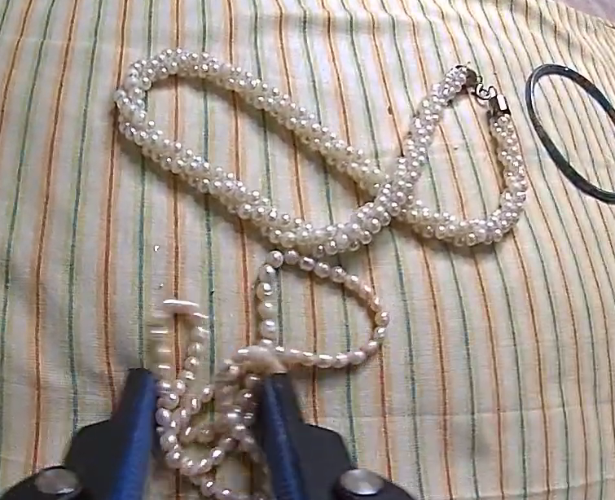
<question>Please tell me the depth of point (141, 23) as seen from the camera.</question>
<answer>6.2in</answer>
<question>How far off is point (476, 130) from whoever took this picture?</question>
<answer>7.1in</answer>
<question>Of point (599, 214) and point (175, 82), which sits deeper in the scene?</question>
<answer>Point (599, 214)</answer>
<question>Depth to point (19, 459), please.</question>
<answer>3.8in</answer>
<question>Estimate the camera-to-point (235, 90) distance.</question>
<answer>6.1in</answer>
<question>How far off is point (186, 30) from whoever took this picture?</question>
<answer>6.3in</answer>
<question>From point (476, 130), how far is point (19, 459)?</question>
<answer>7.2in</answer>
